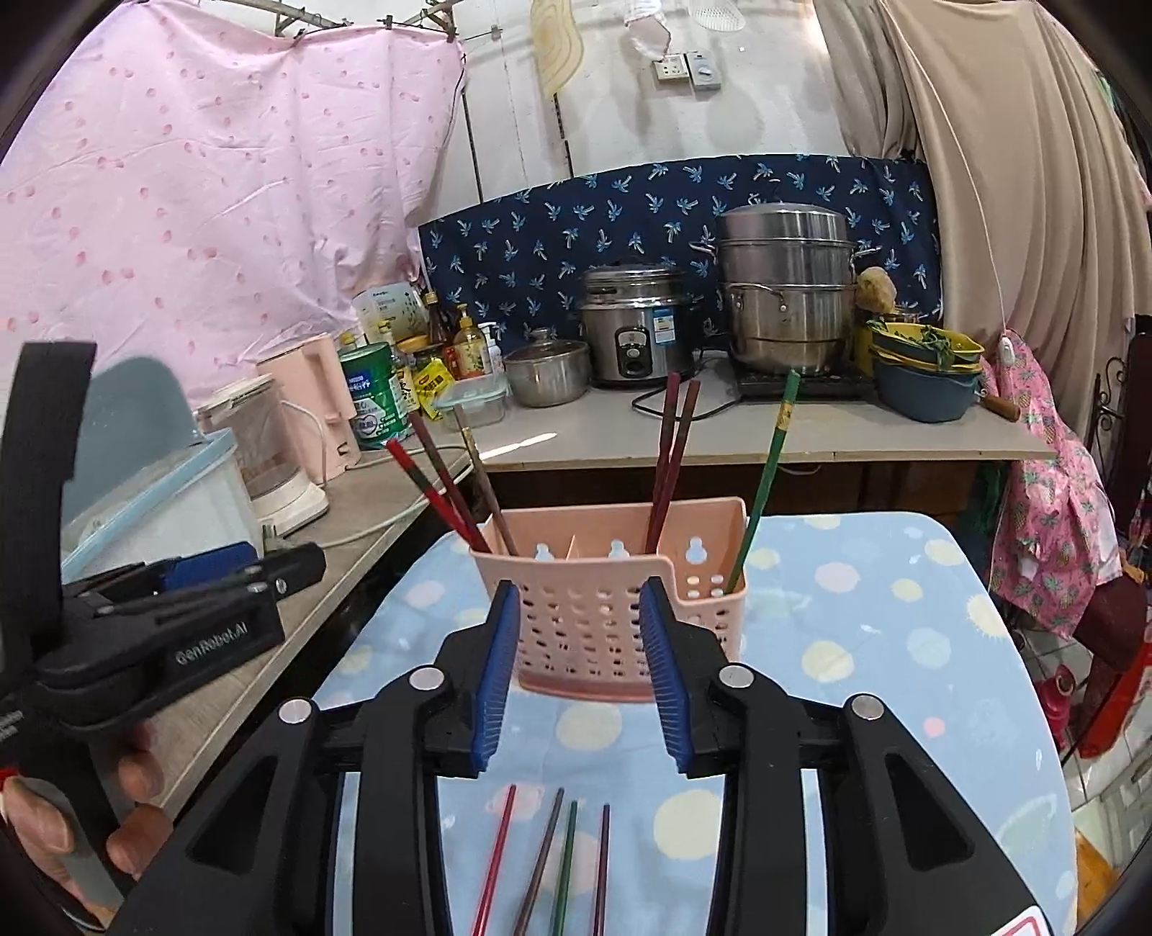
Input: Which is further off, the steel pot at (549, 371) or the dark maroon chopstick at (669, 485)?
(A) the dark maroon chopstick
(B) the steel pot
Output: B
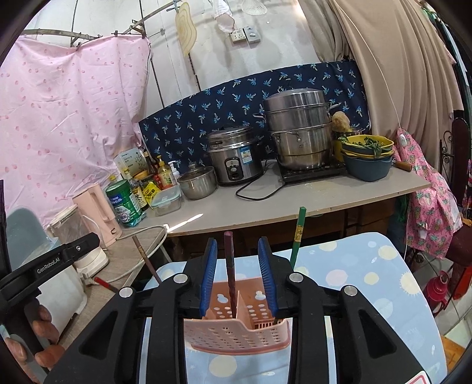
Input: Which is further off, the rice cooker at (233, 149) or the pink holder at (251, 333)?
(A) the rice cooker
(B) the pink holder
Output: A
